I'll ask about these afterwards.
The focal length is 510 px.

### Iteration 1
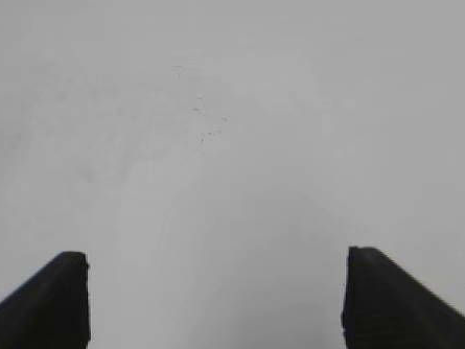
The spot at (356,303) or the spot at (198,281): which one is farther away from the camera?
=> the spot at (198,281)
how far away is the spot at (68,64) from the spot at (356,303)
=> 17.7 inches
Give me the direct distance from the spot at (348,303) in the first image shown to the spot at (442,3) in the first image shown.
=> 20.6 inches

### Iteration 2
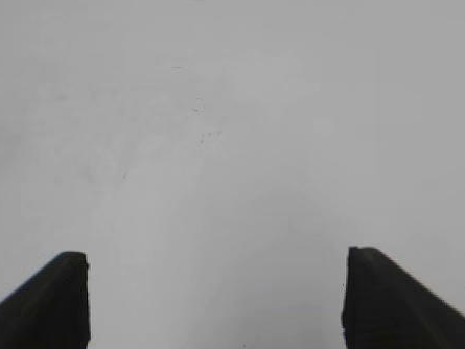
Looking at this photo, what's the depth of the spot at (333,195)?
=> 15.9 inches
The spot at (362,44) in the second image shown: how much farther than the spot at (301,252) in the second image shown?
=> 5.6 inches
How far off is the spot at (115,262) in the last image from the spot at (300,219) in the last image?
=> 5.5 inches
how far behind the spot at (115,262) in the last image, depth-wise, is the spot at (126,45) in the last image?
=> 5.9 inches
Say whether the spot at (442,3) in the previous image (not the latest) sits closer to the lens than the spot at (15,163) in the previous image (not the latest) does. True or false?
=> false
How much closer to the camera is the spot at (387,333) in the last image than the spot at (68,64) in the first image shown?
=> 15.9 inches
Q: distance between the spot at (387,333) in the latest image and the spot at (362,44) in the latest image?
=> 18.1 inches
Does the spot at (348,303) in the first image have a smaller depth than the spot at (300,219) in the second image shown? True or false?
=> true
